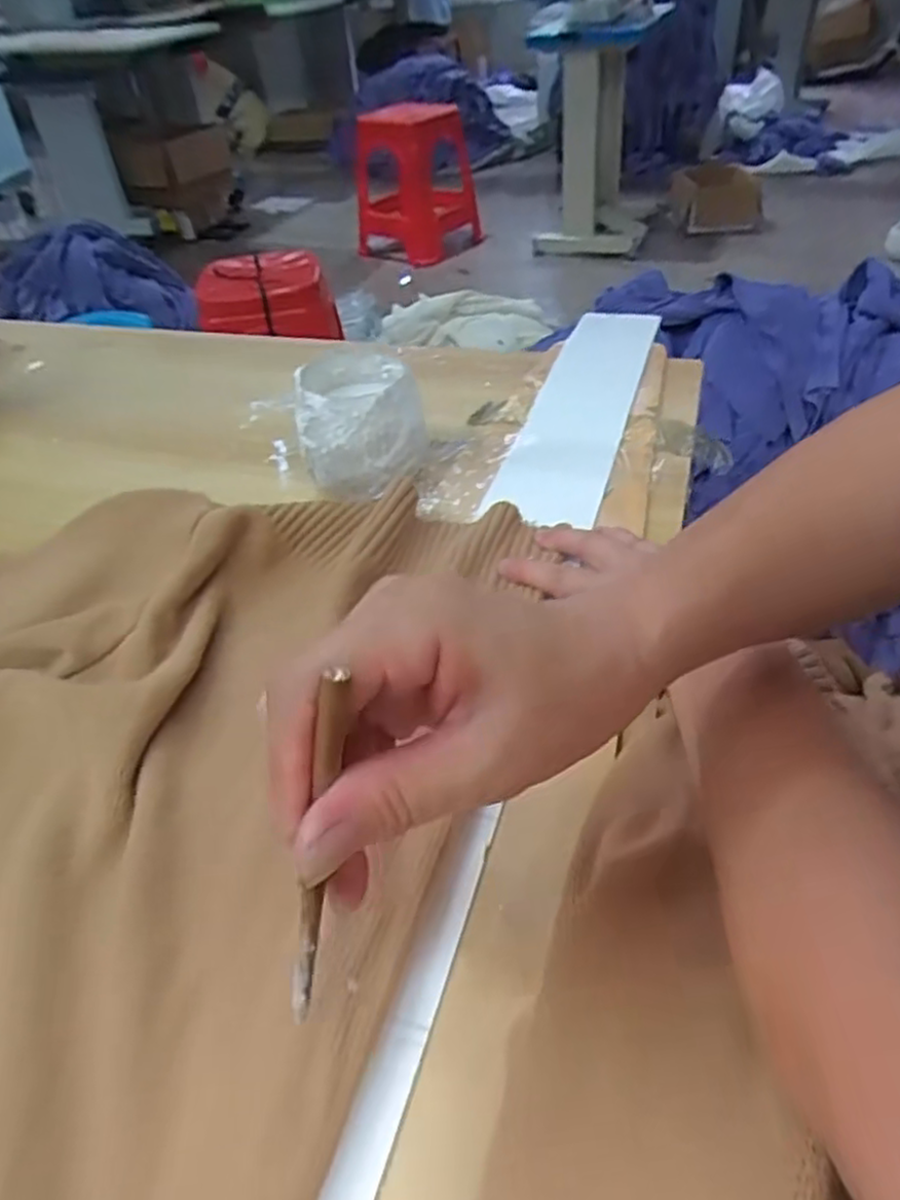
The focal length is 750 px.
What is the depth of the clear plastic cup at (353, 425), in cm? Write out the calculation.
Endpoints: (360, 351), (360, 498)
Physical size: about 10.3 cm
Size in the image = 498 - 351 = 147 px
Distance from the camera = focal length * physical size / size in the image = 750 * 10.3 / 147 = 52.6 cm
